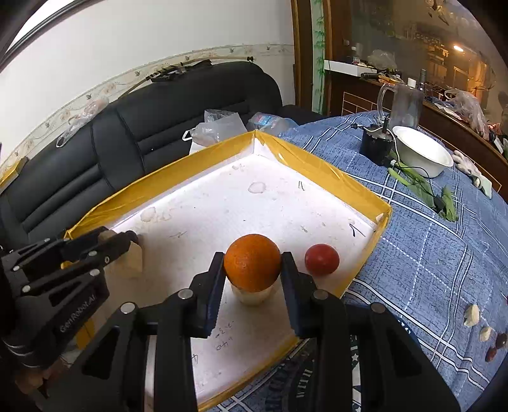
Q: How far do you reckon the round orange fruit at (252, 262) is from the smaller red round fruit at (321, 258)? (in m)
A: 0.083 meters
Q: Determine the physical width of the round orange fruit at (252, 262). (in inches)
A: Around 1.2 inches, I'd say.
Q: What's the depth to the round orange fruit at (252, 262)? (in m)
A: The round orange fruit at (252, 262) sits about 0.099 meters away.
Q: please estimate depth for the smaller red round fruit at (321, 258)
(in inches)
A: Roughly 6.1 inches from the viewpoint.
